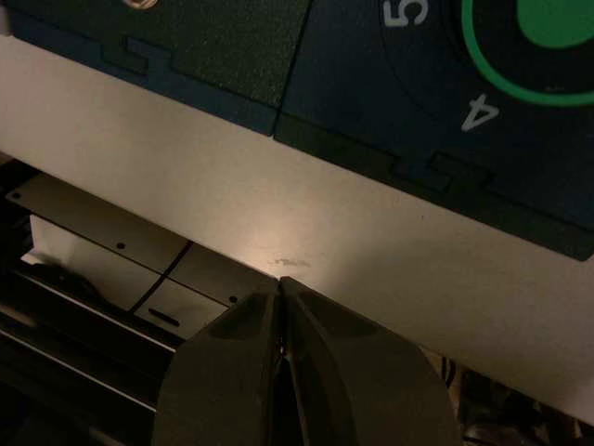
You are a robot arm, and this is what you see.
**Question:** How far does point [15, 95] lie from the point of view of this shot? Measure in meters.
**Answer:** 0.25 m

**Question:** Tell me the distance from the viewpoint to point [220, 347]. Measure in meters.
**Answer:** 0.08 m

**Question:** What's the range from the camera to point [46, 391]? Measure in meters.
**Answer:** 0.28 m

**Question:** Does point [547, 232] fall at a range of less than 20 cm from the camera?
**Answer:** yep

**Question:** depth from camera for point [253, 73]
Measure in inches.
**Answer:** 5 in

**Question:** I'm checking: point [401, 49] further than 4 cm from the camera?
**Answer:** yep

